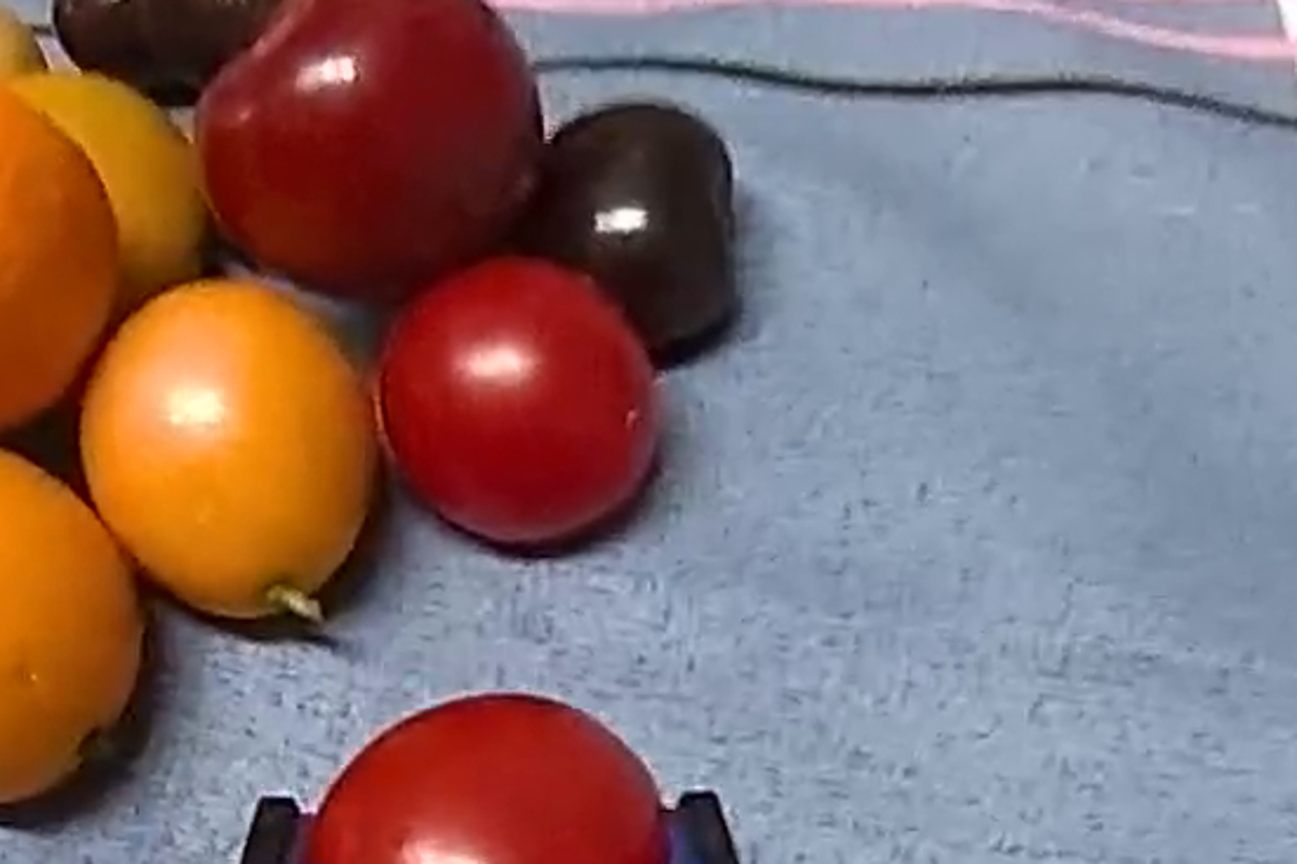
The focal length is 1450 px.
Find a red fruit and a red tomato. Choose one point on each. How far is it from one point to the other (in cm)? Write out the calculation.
Red fruit: pixel (377, 133), depth ~ 15.7 cm
Red tomato: pixel (495, 846), depth ~ 10.6 cm
Difference in the image plane ~ 6.7 cm
Depth difference = 15.7 - 10.6 = 5.1 cm
Distance = sqrt(difference in the image plane**2 + depth difference**2) = sqrt(6.7**2 + 5.1**2) = 8.4 cm
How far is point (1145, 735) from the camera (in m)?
0.14
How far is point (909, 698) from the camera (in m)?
0.15
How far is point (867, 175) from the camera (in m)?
0.20
